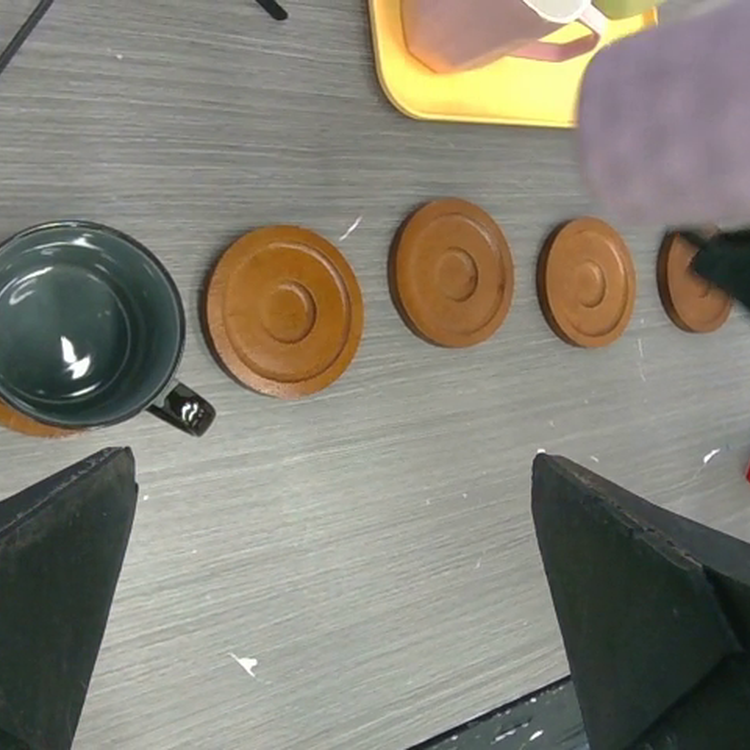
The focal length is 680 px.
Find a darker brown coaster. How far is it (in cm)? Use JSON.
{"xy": [450, 264], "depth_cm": 49.9}
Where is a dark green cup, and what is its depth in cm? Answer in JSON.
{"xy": [72, 303], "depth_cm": 36.2}
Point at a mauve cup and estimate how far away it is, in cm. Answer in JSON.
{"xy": [721, 94], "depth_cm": 23.6}
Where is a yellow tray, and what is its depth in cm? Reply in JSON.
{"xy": [519, 92], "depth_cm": 53.6}
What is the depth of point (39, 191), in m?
0.368
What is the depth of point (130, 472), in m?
0.148
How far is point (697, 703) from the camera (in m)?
0.079
